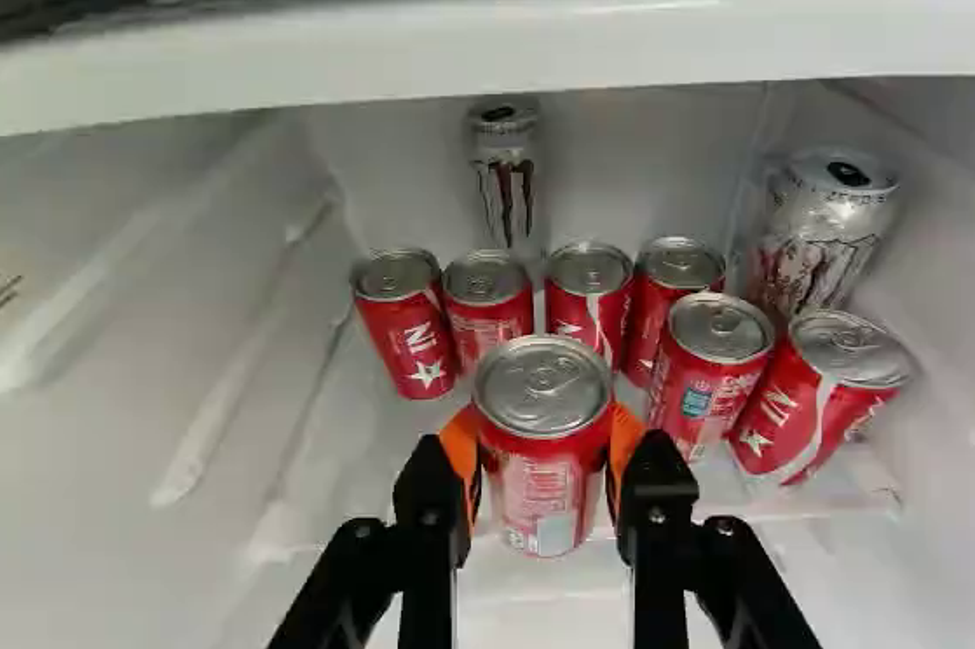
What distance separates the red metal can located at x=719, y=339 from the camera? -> About 21.6 centimetres.
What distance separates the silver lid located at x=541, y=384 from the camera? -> About 15.9 centimetres.
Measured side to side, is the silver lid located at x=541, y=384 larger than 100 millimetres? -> Nope.
